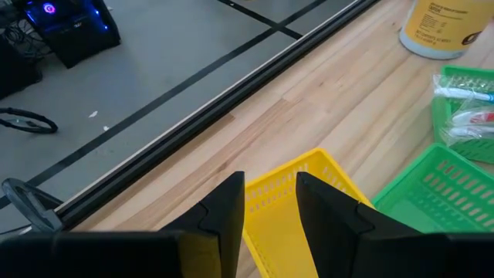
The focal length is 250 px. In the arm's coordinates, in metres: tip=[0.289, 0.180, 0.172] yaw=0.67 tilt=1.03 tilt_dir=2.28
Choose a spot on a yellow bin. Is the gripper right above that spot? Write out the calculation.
Yellow bin: at (287, 200)
Spot straight below the gripper: (271, 273)
Error right in the image ≈ 0.022 m
Error up in the image ≈ 0.072 m
Image right, in the arm's axes = (cos(yaw), sin(yaw)) = (cos(0.67), sin(0.67)) = (0.784, 0.621)
Image up, in the arm's axes = (-sin(yaw), cos(yaw)) = (-0.621, 0.784)
Move = error right · image right + error up · image up = 0.022 · (0.784, 0.621) + 0.072 · (-0.621, 0.784) = (-0.027, 0.070) m
Goal = tip + move = (0.289, 0.180) + (-0.027, 0.070) = (0.262, 0.250) m
Distance to move = √((-0.027)² + 0.070²) = 0.075 m
Lined up (within 0.02 m)? 0.075 ≥ 0.02, so no
